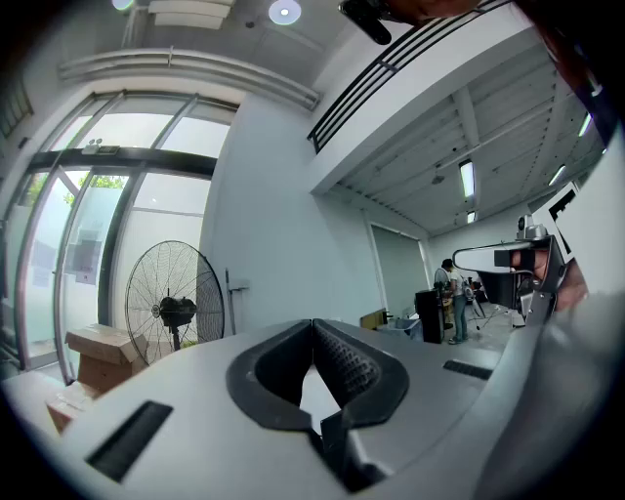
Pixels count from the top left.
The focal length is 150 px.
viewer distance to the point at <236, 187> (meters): 1.4
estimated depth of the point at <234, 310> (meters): 1.1
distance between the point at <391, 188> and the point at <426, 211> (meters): 1.6
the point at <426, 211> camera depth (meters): 3.2
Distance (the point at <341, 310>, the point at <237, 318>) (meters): 1.2
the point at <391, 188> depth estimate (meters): 2.6
